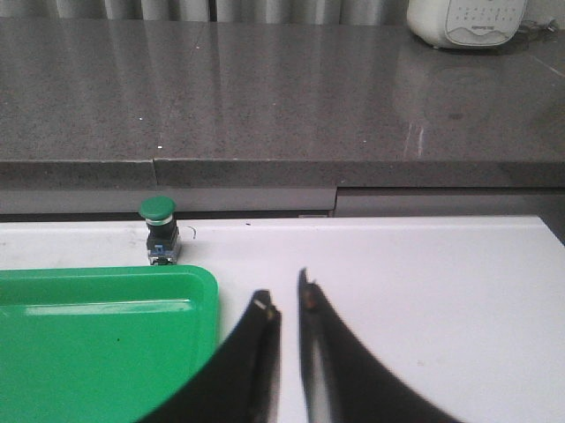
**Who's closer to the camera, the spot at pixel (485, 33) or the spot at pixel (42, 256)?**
the spot at pixel (42, 256)

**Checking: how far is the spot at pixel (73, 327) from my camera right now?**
42.9 centimeters

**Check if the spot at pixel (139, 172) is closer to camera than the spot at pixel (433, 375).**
no

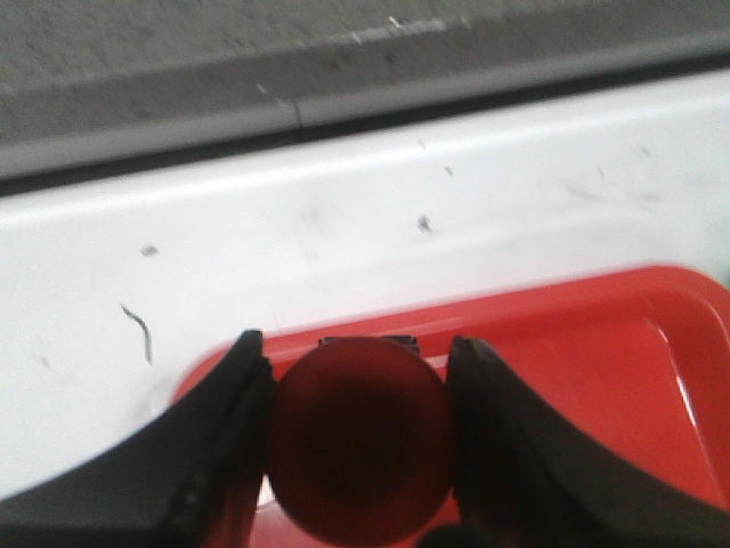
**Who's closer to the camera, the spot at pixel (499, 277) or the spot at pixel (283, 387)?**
the spot at pixel (283, 387)

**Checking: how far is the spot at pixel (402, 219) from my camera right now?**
30.2 centimeters

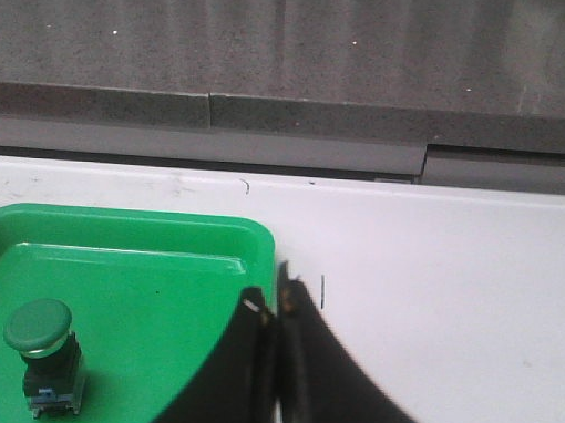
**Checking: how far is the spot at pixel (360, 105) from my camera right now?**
53.3 centimeters

